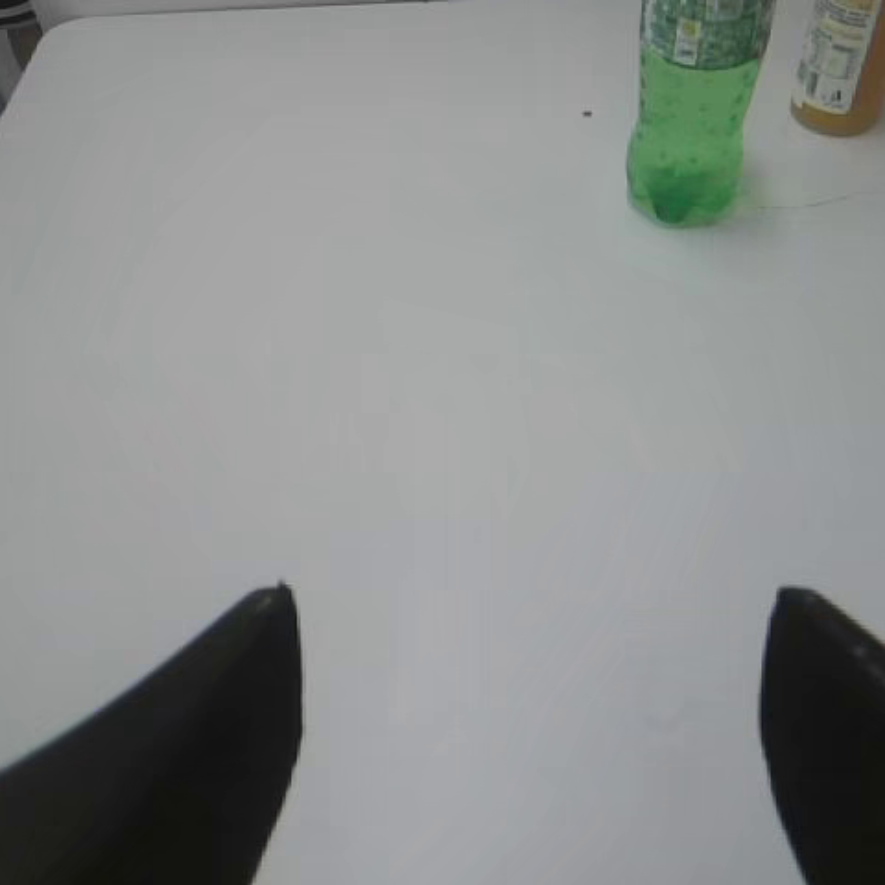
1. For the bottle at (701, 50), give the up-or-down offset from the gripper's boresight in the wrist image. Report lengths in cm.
up 8.4
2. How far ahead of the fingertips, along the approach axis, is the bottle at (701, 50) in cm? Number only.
35.4
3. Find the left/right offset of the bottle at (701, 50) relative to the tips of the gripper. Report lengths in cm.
right 8.3
